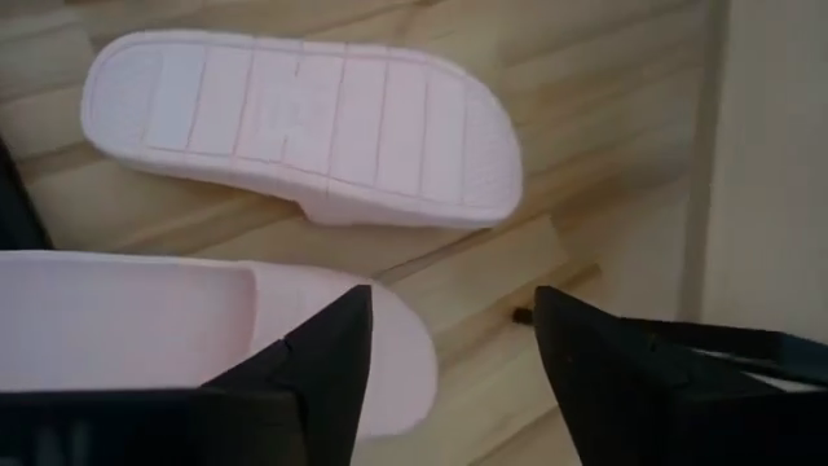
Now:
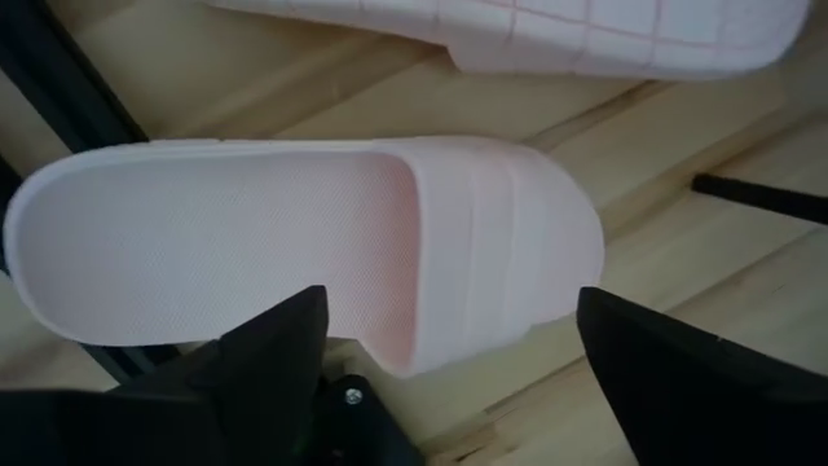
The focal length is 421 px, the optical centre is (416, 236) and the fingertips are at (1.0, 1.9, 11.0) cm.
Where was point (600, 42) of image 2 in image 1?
[386, 199]
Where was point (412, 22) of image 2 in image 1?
[264, 183]
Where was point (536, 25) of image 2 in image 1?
[344, 188]
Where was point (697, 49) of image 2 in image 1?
[450, 205]
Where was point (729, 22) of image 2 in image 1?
[466, 187]
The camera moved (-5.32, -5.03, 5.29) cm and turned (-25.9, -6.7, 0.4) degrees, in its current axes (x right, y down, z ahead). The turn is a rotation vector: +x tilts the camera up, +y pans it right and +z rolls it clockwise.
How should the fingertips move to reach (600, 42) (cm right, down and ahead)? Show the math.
Match in image 1: (386, 199)
Lens distortion: small
Corrected for the turn = (386, 199) rotated by (25.9, 6.7, -0.4) degrees = (434, -16)
Parallax in x = 434 - 600 = -166 px
Pixels from centre = 434 - 416 = 18 px
Depth = (focal length × move right - pixels from centre × move ahead) / parallax = (421 × (-5.32) - 18 × 5.29) / (-166) = (-2239.72 - 95.22) / (-166) = -2334.94 / (-166) = 14.1 cm
Right of the camera ≈ 6.3 cm
Down from the camera ≈ -6.6 cm
From the fingertips = (right, down, depth) - fingertips = (6.3, -6.6, 14.1) - (1.0, 1.9, 11.0) = (5.3, -8.5, 3.1) cm
Between the fingers? no
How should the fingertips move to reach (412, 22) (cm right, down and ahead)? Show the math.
Match in image 1: (264, 183)
Lens distortion: small
Corrected for the turn = (264, 183) rotated by (25.9, 6.7, -0.4) degrees = (296, -30)
Parallax in x = 296 - 412 = -116 px
Pixels from centre = 296 - 416 = -120 px
Depth = (focal length × move right - pixels from centre × move ahead) / parallax = (421 × (-5.32) - (-120) × 5.29) / (-116) = (-2239.72 - (-634.8)) / (-116) = -1604.92 / (-116) = 13.8 cm
Right of the camera = (x - centre x) × depth / focal length = (412 - 416) × 13.8 / 421 = -0.1 cm
Down from the camera = (y - centre y) × depth / focal length = (22 - 236) × 13.8 / 421 = -7.0 cm
From the fingertips = (right, down, depth) - fingertips = (-0.1, -7.0, 13.8) - (1.0, 1.9, 11.0) = (-1.1, -8.9, 2.8) cm
Between the fingers? no
